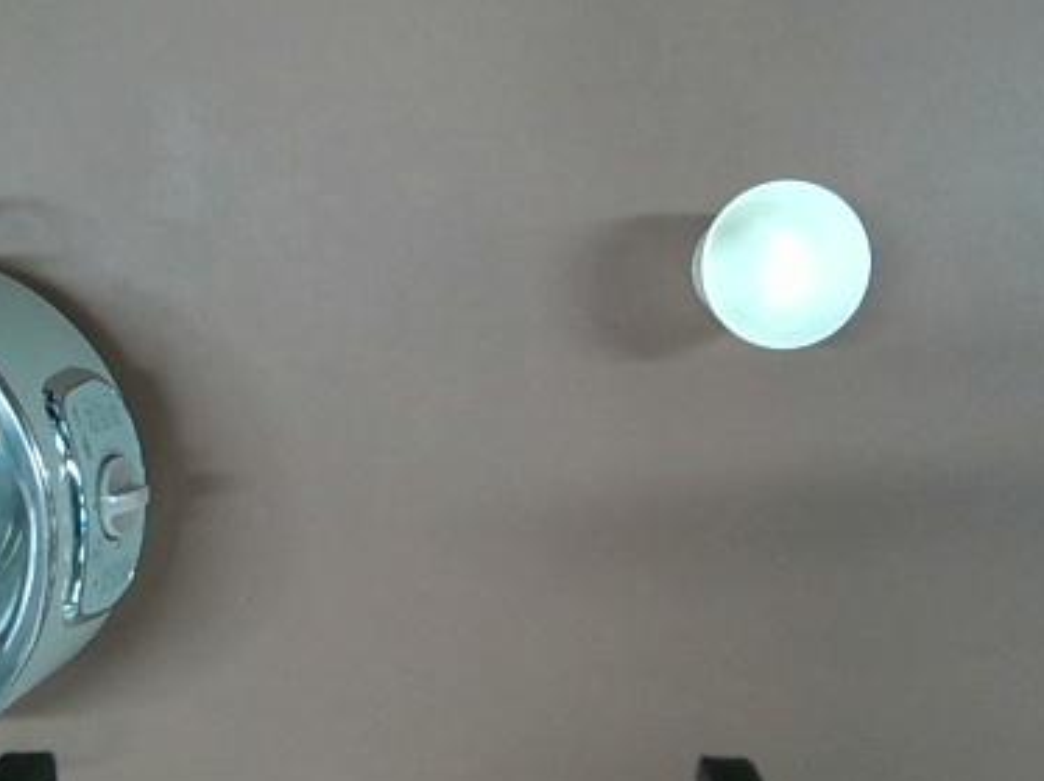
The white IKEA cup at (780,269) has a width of 7.9cm.
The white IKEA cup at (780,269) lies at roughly 51.5cm from the camera.
